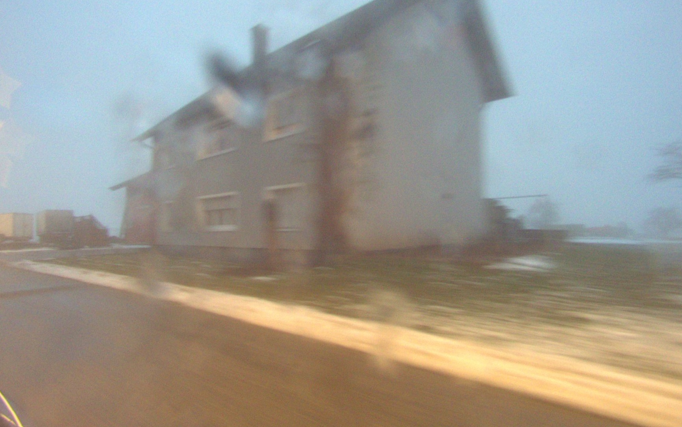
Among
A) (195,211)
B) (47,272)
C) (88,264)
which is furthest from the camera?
(195,211)

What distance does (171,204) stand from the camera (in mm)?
17270

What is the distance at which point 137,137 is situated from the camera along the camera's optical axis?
692 inches

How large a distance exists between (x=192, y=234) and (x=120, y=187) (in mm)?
19660

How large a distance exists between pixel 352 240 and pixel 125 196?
29.3 metres

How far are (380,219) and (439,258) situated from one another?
12.4 feet

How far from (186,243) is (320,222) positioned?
7775 millimetres

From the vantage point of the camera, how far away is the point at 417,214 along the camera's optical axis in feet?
44.4

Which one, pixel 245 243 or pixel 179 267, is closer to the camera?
pixel 179 267

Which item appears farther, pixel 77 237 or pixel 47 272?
pixel 77 237

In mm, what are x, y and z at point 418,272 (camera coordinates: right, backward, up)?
(1493, -7666, -1105)

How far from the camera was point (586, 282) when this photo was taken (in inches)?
259

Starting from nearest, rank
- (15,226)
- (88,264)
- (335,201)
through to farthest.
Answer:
(335,201), (88,264), (15,226)

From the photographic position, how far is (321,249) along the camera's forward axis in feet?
33.4

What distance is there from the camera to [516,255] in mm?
8803

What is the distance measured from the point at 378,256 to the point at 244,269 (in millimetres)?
3277

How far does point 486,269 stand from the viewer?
7562mm

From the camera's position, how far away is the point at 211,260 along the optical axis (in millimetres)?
12916

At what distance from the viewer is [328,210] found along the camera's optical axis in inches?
408

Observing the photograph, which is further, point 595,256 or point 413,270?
point 595,256

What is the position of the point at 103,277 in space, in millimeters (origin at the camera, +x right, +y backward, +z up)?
(-5854, -9400, -1537)

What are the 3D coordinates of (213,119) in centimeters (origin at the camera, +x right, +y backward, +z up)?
(-63, -190, 45)

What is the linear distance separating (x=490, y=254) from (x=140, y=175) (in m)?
24.1
